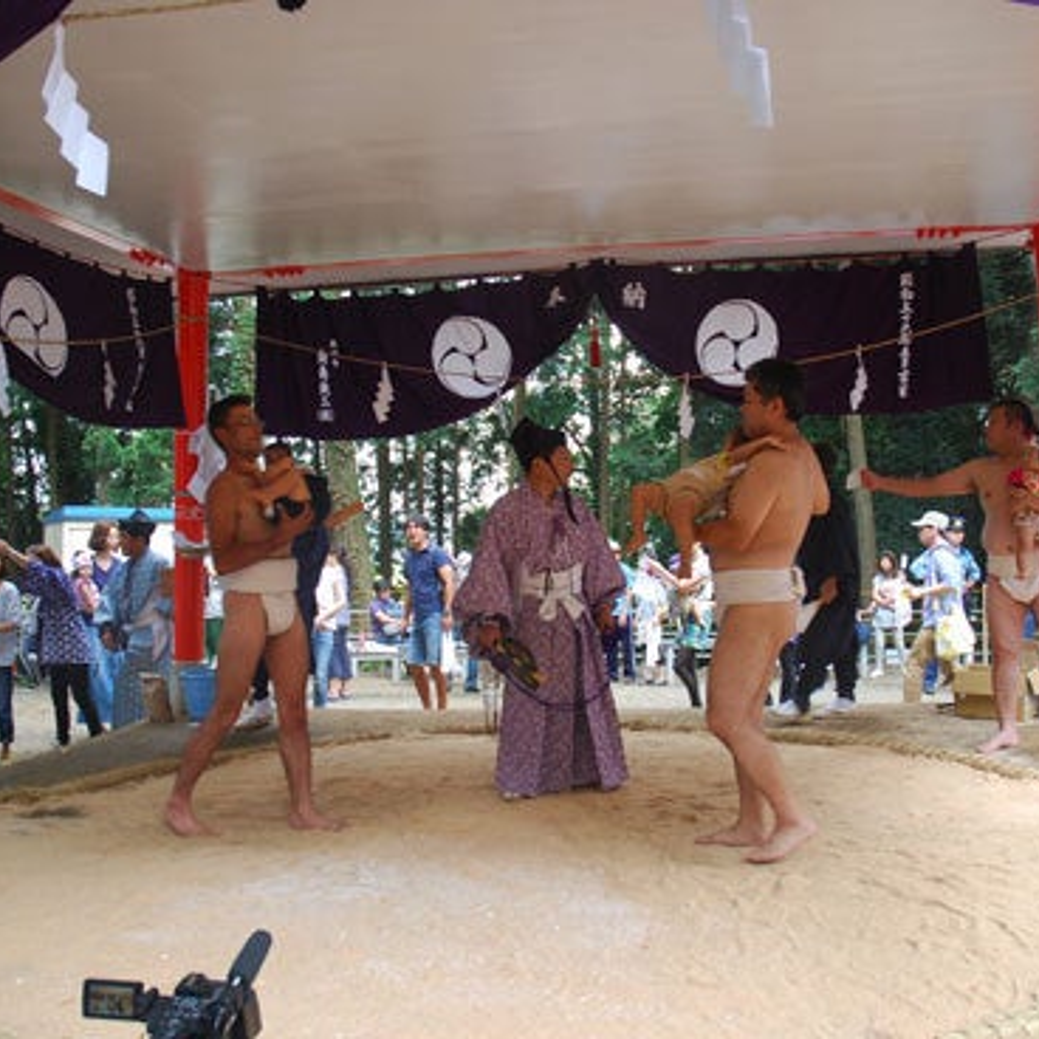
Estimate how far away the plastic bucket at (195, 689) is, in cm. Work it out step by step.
Opposite edges: (197, 663), (197, 723)
Actual span ~ 29.1 cm
Apparent span = 723 - 663 = 60 px
Focal length ~ 1130 px
Distance from the camera = focal length * actual span / apparent span = 1130 * 29.1 / 60 = 548.0 cm
